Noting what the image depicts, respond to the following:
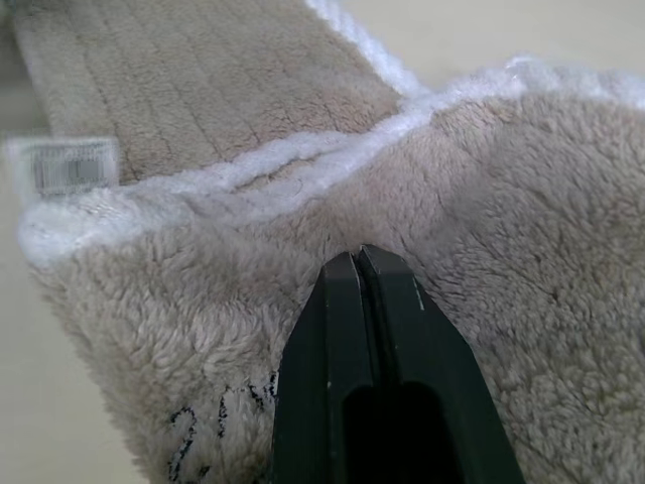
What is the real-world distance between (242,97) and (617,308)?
0.376 ft

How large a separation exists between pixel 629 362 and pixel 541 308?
16 mm

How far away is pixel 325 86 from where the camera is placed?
0.430 ft

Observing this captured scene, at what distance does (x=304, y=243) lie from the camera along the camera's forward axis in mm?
100

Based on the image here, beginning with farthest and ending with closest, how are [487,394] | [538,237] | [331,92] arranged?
1. [331,92]
2. [538,237]
3. [487,394]

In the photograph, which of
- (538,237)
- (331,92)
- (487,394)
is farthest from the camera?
(331,92)

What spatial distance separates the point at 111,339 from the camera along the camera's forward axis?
2.91 inches

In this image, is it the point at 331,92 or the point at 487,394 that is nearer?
the point at 487,394

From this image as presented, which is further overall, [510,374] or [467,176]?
[467,176]

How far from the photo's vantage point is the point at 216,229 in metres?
0.095

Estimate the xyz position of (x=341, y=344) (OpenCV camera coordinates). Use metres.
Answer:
(0.004, 0.016, 0.063)

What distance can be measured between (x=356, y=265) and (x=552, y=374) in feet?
0.140

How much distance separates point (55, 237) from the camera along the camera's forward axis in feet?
0.273

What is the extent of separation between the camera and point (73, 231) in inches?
3.33

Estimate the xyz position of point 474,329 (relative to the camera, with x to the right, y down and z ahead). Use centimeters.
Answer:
(3.2, 1.8, 8.1)

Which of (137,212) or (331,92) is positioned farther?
(331,92)

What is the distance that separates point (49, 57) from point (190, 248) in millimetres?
109

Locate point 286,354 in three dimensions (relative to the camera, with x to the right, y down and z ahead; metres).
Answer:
(-0.005, 0.018, 0.065)

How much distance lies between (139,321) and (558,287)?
8.4 cm

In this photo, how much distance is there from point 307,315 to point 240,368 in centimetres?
1.7

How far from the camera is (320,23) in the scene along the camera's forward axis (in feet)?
0.517

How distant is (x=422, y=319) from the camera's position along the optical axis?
66 millimetres

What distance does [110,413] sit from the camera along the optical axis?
0.074m
